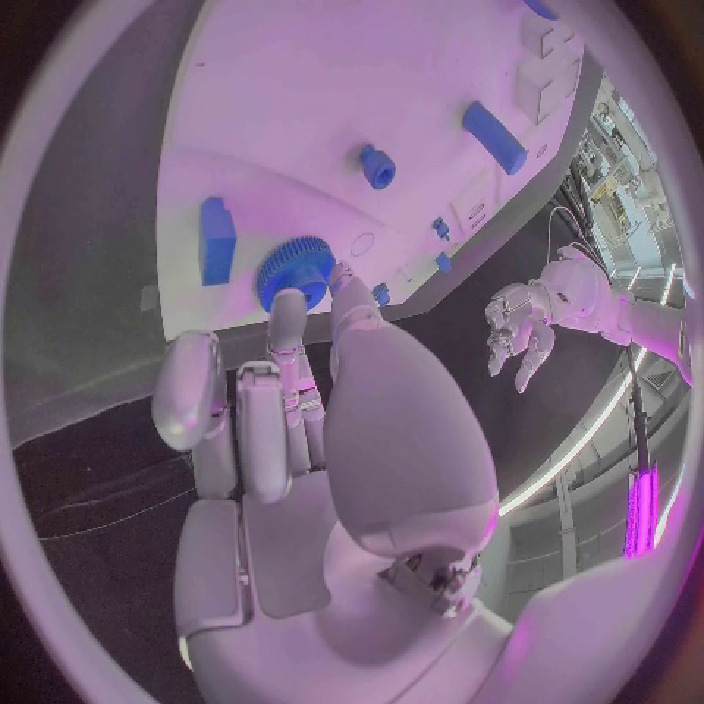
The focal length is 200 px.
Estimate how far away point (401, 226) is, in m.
0.149
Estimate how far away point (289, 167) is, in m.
0.067
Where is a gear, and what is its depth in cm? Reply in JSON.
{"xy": [294, 270], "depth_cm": 11.8}
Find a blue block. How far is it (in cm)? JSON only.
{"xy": [217, 239], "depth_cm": 5.7}
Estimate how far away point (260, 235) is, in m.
0.095
